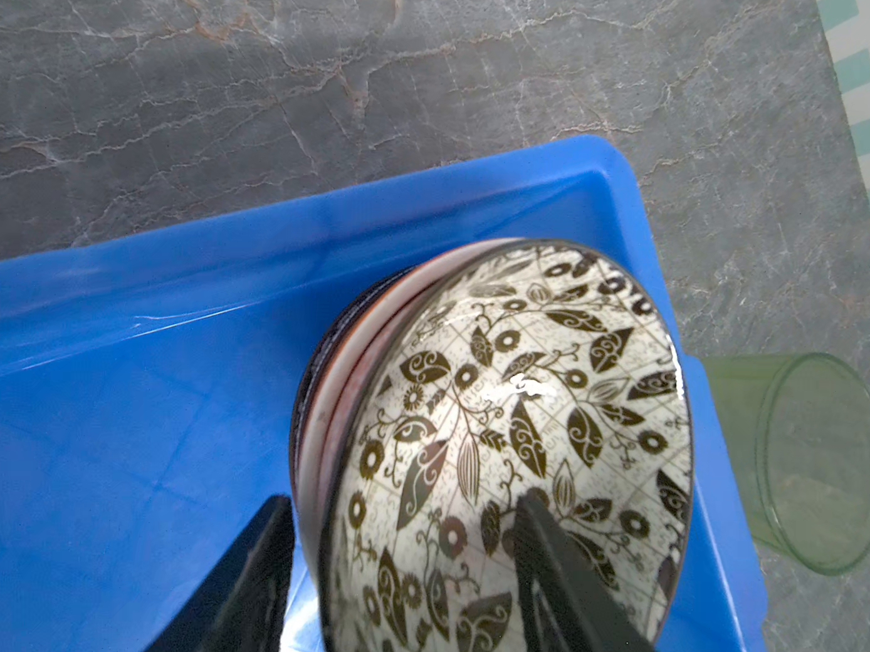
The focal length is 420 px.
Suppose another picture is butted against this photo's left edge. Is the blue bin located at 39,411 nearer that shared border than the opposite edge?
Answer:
yes
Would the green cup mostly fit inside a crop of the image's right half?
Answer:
yes
